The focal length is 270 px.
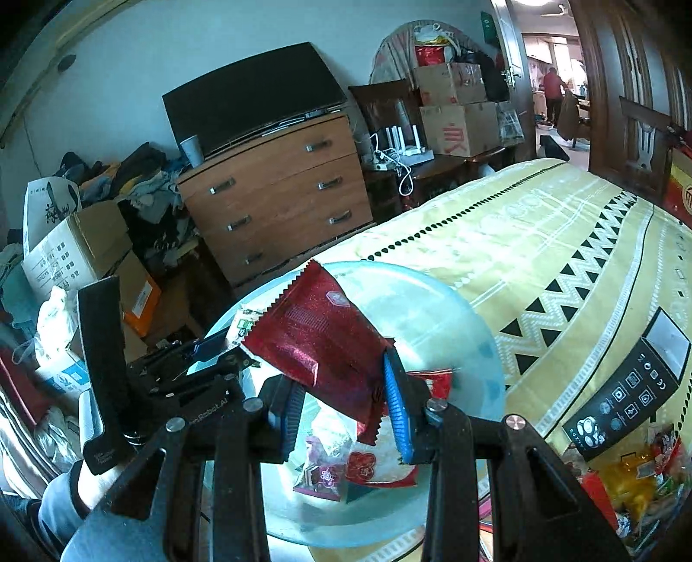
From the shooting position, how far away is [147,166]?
2.842ft

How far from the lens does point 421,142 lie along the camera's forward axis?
1.310m

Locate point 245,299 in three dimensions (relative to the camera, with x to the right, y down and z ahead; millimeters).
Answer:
(-141, 17, 356)

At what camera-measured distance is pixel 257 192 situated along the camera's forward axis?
3.216 feet

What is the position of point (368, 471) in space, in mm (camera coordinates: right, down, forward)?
(24, 186, 220)

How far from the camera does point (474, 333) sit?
0.830 ft

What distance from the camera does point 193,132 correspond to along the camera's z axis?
2.889ft

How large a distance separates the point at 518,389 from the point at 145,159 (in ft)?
4.900

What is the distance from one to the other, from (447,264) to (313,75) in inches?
46.75

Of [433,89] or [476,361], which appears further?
[433,89]

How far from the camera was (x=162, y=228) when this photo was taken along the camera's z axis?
90.0 centimetres

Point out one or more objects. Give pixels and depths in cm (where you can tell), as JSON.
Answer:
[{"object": "black box", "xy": [636, 385]}, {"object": "dark red foil snack packet", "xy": [312, 333], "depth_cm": 10.1}]

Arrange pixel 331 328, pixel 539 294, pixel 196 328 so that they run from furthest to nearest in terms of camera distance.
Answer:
pixel 196 328 > pixel 539 294 > pixel 331 328

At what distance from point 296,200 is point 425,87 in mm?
1103

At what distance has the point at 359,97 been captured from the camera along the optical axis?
121.6 centimetres

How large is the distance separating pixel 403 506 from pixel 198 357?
0.859ft

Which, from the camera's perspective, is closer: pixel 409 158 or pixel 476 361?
pixel 476 361

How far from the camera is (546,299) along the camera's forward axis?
37.3cm
